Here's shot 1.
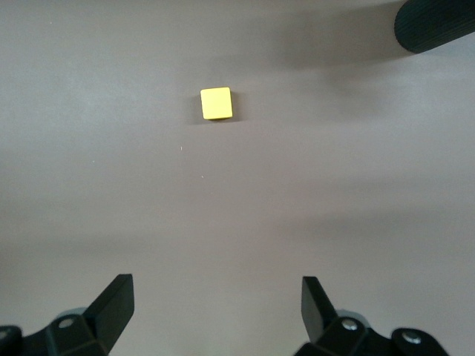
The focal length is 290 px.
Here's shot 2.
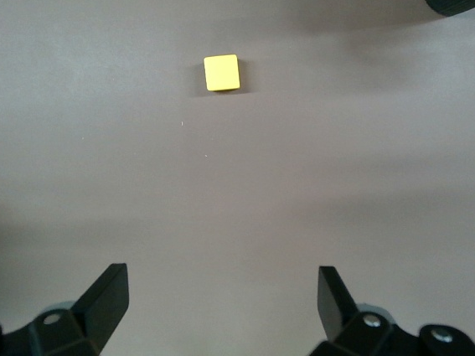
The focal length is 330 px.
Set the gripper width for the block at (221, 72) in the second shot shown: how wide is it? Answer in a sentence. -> I'd estimate 5.4 centimetres.
